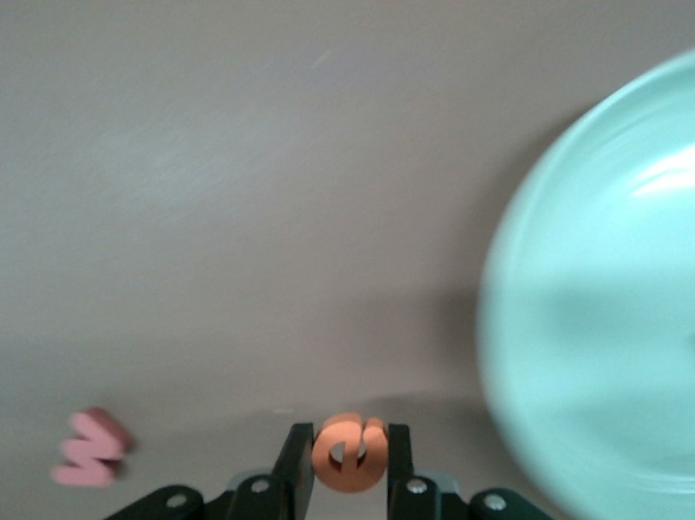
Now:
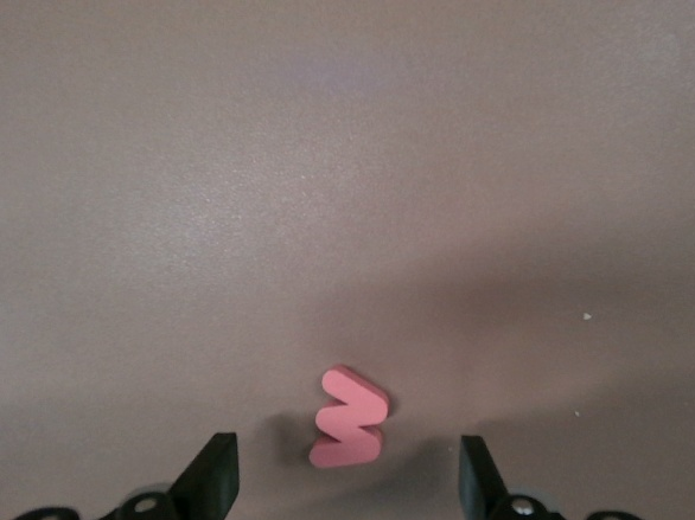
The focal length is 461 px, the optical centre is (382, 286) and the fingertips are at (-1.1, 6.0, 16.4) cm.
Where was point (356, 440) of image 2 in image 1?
[91, 468]
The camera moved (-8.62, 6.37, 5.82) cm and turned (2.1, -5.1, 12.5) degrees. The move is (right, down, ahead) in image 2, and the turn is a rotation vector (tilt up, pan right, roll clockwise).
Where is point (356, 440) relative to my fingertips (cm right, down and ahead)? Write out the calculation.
Match in image 1: (91, 468)
Lens distortion: small
With the camera's turn undone = (91, 468) rotated by (-2.1, 5.1, -12.5) degrees = (186, 532)
Disparity in x = 186 − 356 = -170 px
Pixels from centre = 186 − 382 = -196 px
Depth = (focal length × move right − pixels from centre × move ahead) ÷ disparity = (461 × (-8.62) − (-196) × 5.82) ÷ (-170) = (-3973.82 − (-1140.72)) ÷ (-170) = -2833.1 ÷ (-170) = 16.7 cm
Right of the camera = (x − centre x) × depth ÷ focal length = (356 − 382) × 16.7 ÷ 461 = -0.9 cm
Down from the camera = (y − centre y) × depth ÷ focal length = (440 − 286) × 16.7 ÷ 461 = 5.6 cm
From the fingertips = (right, down, depth) − fingertips = (-0.9, 5.6, 16.7) − (-1.1, 6.0, 16.4) = (0.2, -0.4, 0.3) cm
Between the fingers? yes
